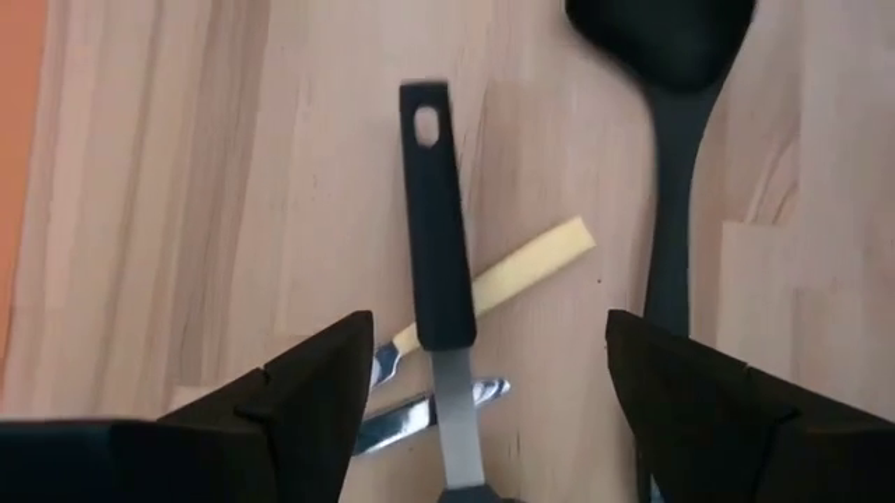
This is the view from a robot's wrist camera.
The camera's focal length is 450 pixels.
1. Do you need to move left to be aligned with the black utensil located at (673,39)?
Nope.
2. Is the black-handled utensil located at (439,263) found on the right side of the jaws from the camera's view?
Nope.
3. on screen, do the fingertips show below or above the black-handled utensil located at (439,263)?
Below.
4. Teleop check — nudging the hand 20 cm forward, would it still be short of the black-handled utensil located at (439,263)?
Nope.
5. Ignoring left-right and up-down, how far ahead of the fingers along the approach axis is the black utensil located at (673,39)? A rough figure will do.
6 in.
